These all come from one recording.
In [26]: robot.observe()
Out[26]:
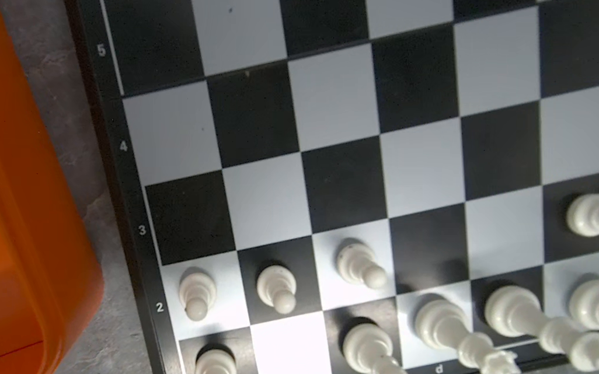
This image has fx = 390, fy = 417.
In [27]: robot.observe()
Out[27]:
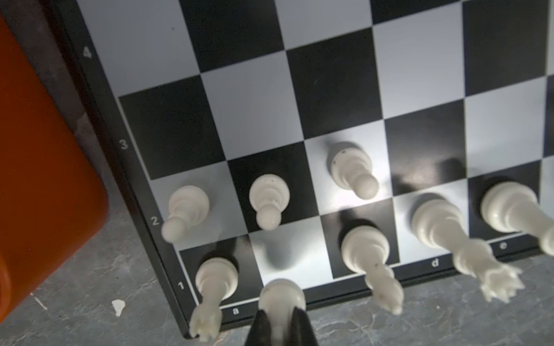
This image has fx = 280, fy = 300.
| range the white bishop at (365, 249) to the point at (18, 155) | 0.13 metres |
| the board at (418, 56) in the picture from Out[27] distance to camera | 0.10 metres |
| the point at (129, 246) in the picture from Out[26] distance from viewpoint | 0.15 metres |
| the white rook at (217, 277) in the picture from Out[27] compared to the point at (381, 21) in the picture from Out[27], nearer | the point at (381, 21) in the picture from Out[27] |
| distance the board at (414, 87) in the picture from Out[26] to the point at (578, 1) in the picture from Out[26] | 0.07 metres |
